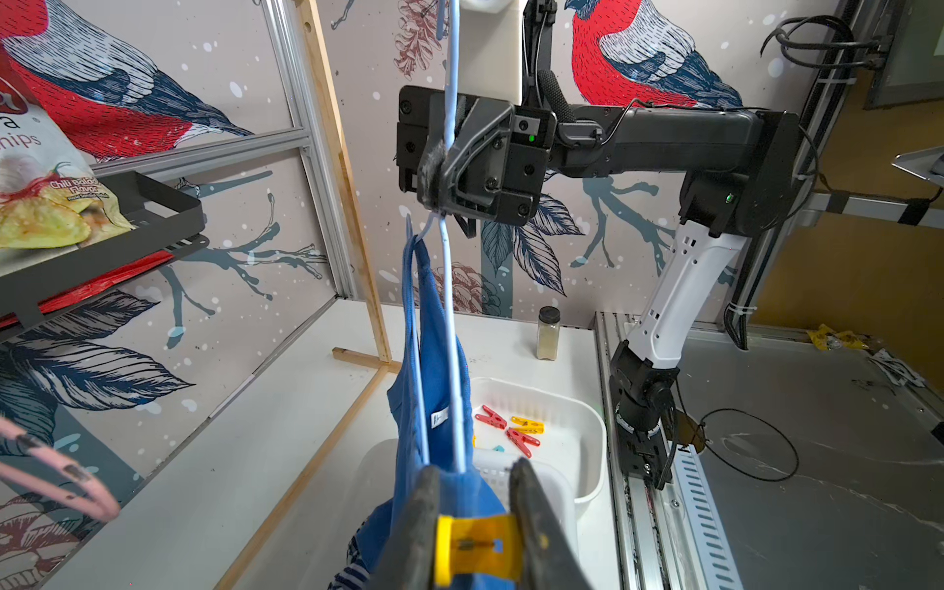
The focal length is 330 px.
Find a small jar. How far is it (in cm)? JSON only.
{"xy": [548, 316], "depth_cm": 67.8}
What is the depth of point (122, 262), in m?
0.375
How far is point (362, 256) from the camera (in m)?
0.571
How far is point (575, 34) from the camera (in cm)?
60.2
